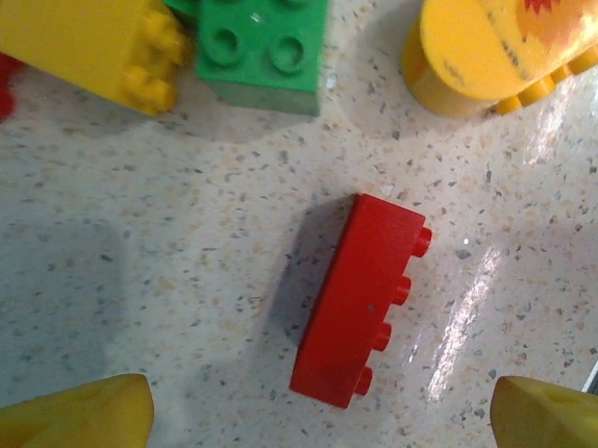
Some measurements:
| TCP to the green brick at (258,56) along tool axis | 0.05 metres |
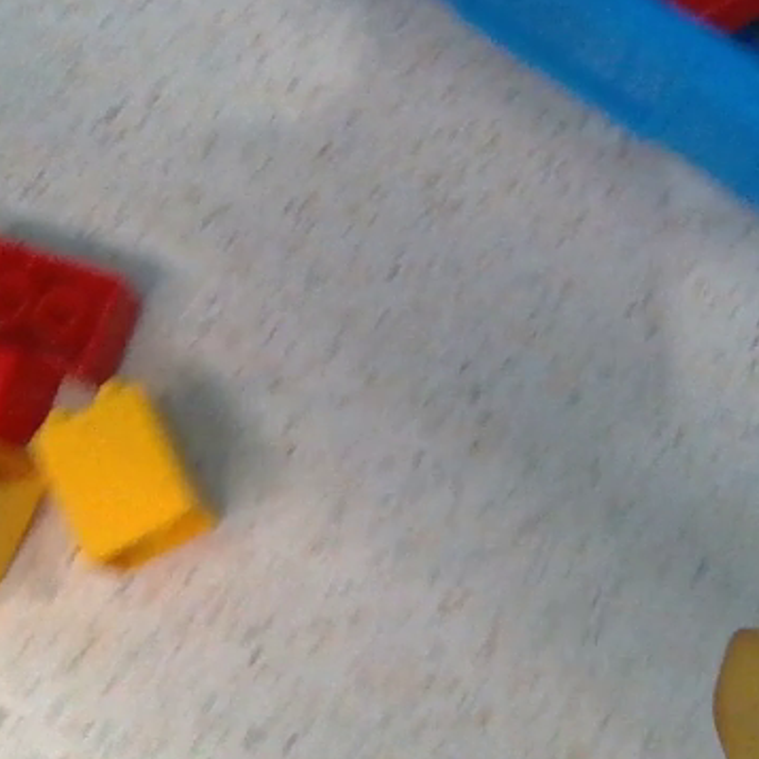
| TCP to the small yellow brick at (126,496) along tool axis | 0.11 metres |
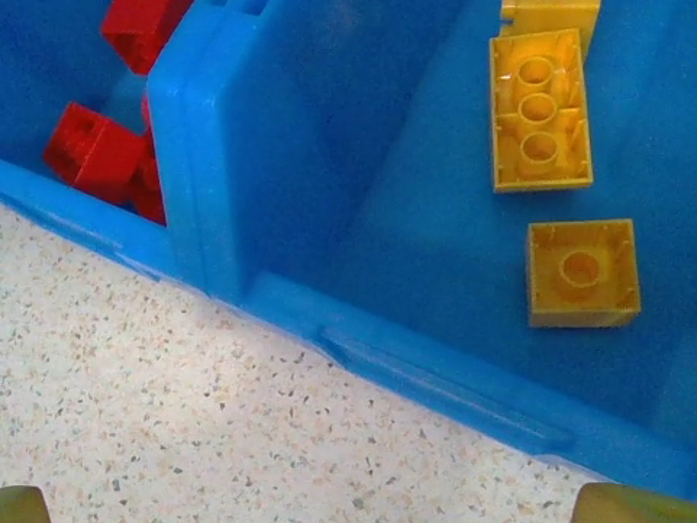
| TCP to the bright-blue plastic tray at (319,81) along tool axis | 0.11 metres |
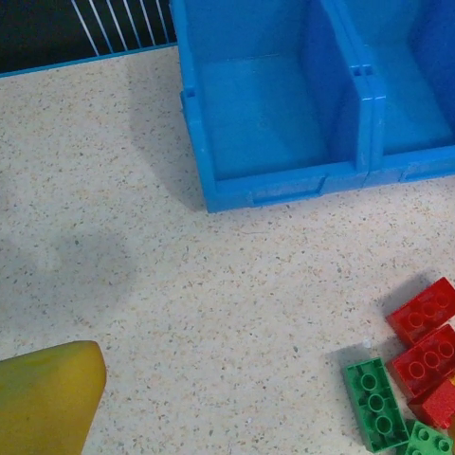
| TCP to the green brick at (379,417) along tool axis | 0.12 metres |
